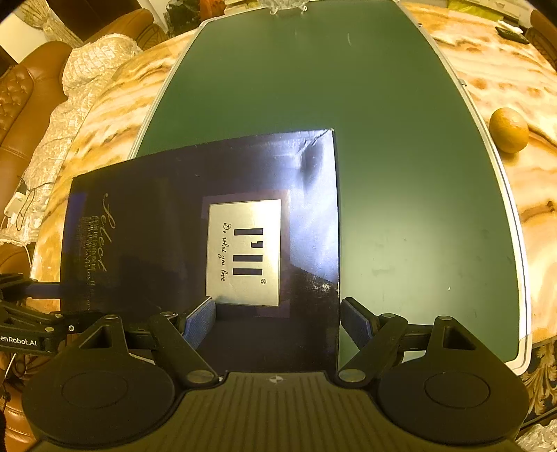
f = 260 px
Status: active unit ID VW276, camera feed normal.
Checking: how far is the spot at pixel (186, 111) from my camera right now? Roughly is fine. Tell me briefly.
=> The depth is 391 millimeters.
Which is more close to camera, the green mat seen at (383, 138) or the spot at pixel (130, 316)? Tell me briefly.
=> The spot at pixel (130, 316), by the look of it.
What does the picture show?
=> A black gripper is over a table with a dark box that has a pale label, lying on a green surface, and a round orange object off to the right.
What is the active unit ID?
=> VW276
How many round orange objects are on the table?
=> Just one.
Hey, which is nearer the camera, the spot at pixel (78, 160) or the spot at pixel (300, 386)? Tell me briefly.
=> The spot at pixel (300, 386) is in front.
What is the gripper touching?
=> The gripper's fingers appear to be at the near edge of the dark box.
